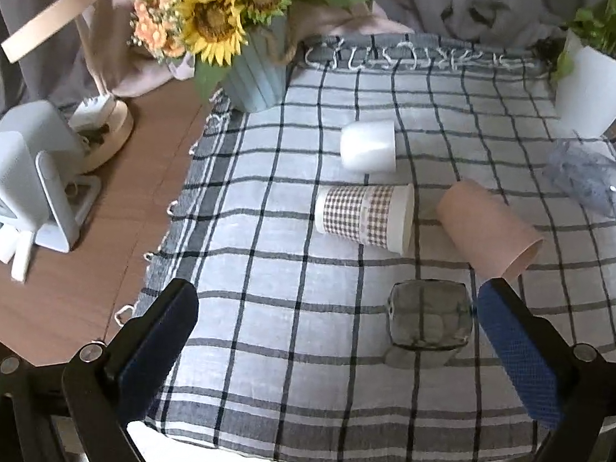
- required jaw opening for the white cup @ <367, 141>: 6.4 centimetres
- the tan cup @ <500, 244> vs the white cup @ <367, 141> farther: the white cup
